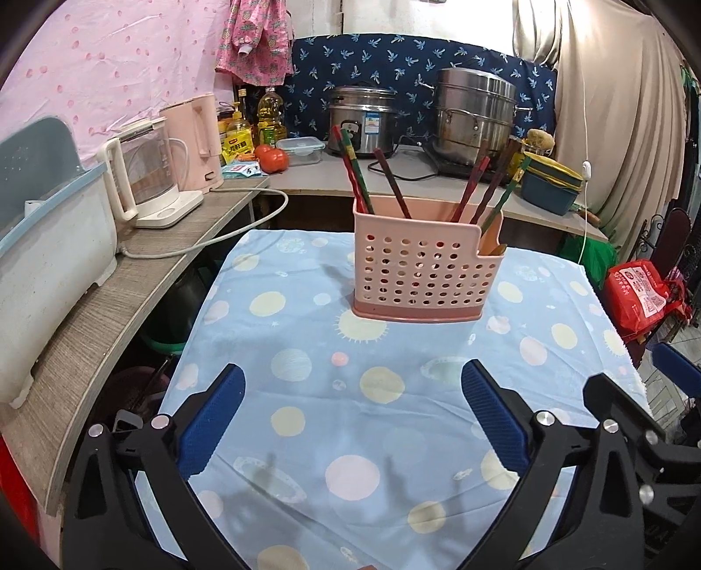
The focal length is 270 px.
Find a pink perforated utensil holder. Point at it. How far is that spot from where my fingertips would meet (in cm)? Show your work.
Where the fingertips would meet: at (350, 355), depth ≈ 13.1 cm
Pink perforated utensil holder: at (419, 270), depth ≈ 30.0 cm
Forward = object depth - fingertip depth = 30.0 - 13.1 = 16.9 cm
Right of the fingertips ≈ 7.9 cm
Down from the fingertips ≈ -5.1 cm
Total distance = √(forward² + right² + down²) = √(16.9² + 7.9² + (-5.1)²) = 19.3 cm
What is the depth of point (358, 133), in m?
0.78
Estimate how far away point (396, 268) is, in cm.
30.3
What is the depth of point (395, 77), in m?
0.85
